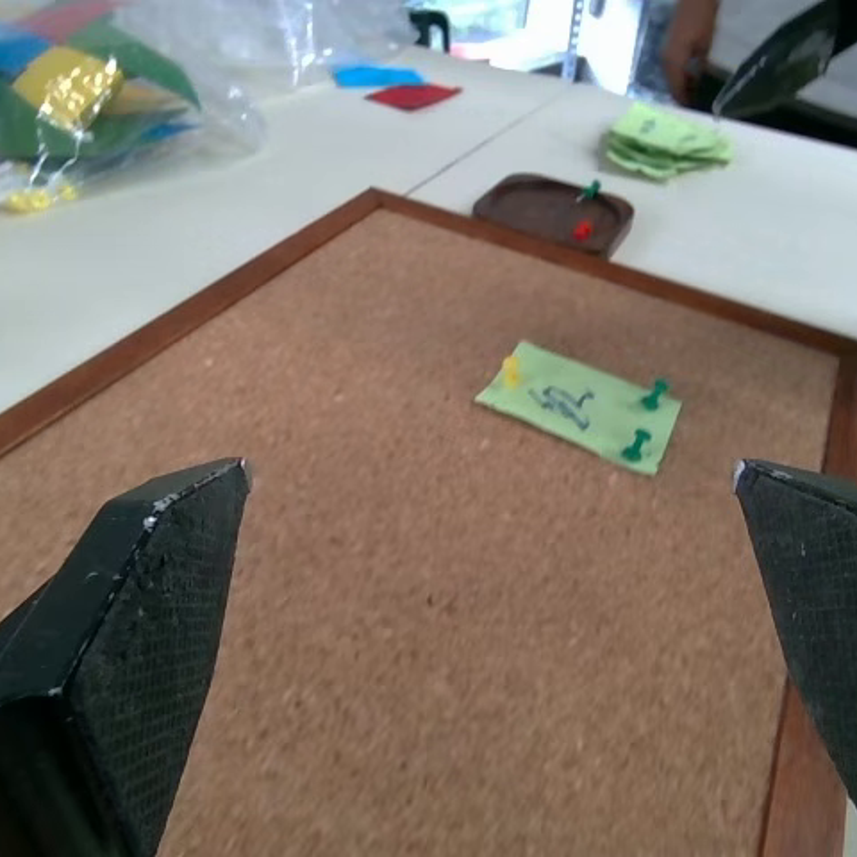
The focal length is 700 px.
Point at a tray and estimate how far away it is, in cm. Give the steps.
Location: (552, 213)
Endpoints: (490, 191), (627, 232)
Size in pixels = √((627 − 490)² + (232 − 191)²) = 143 px
Physical size ≈ 8.8 cm
Depth = focal length × physical size / size in pixels = 700 × 8.8 / 143 = 43.1 cm
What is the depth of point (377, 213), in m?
0.41
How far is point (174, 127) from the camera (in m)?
0.43
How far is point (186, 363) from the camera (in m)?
0.29
